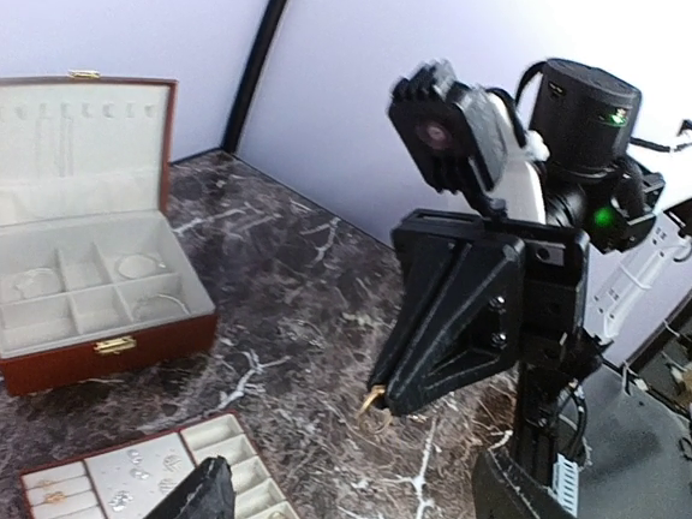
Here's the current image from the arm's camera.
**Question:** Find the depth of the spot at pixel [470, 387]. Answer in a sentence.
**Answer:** It's about 54.9 centimeters away.

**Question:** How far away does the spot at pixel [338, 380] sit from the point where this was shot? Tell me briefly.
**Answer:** 47.5 centimeters or so.

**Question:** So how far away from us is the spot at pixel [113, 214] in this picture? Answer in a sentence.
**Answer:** I'd say 45.1 centimeters.

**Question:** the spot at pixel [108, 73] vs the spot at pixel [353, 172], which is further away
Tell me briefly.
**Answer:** Farther: the spot at pixel [353, 172]

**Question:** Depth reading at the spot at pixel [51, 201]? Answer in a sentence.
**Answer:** The camera is 38.9 centimeters from the spot at pixel [51, 201].

